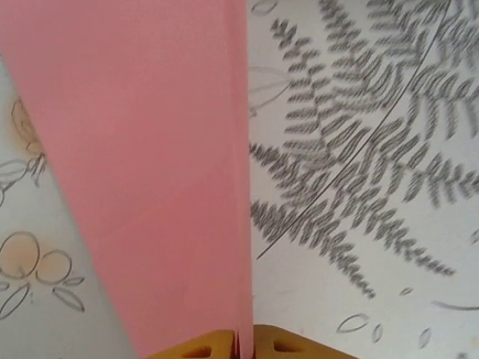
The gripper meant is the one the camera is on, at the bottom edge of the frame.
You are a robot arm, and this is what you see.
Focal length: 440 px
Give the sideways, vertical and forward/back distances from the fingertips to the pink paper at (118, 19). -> Your fingertips get to the pink paper if you move the hand 3.9 cm to the left, 6.1 cm up and 7.4 cm forward.
